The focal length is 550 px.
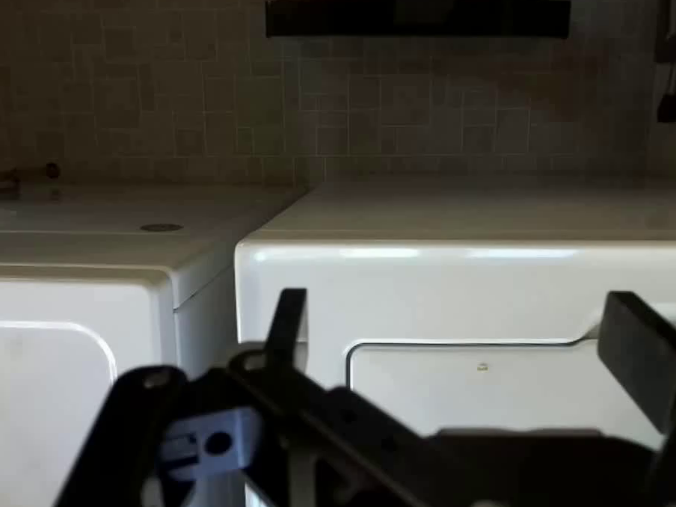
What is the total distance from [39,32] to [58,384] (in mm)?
1069

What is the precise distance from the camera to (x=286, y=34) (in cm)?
117.1

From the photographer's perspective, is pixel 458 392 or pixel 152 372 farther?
pixel 458 392

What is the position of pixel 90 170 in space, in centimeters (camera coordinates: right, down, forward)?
(-56.9, -19.3, 127.6)

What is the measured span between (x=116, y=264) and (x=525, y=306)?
13.43 inches

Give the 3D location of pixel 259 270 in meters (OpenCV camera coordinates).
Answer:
(-0.061, 0.013, 0.430)

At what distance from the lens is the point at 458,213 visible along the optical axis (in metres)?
0.56

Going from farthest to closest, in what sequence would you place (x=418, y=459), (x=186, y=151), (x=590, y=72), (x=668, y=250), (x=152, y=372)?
(x=186, y=151) > (x=590, y=72) > (x=668, y=250) > (x=152, y=372) > (x=418, y=459)

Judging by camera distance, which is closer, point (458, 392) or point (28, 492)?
point (458, 392)

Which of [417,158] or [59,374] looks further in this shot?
[417,158]

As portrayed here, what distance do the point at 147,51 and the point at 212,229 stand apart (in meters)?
0.76

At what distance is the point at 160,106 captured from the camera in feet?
4.05

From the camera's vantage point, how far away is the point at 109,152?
126.4 cm

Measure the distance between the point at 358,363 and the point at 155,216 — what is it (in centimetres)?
43.3

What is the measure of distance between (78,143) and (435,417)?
113.0 cm

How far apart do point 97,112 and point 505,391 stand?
1143 millimetres

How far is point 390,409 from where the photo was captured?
444mm

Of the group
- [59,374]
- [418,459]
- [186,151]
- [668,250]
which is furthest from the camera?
[186,151]

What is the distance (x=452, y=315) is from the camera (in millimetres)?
426

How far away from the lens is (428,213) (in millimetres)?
567

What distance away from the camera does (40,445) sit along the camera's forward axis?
472 millimetres

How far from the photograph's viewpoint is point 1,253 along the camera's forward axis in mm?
522

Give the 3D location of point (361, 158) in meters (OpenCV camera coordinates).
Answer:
(0.053, -0.212, 1.212)
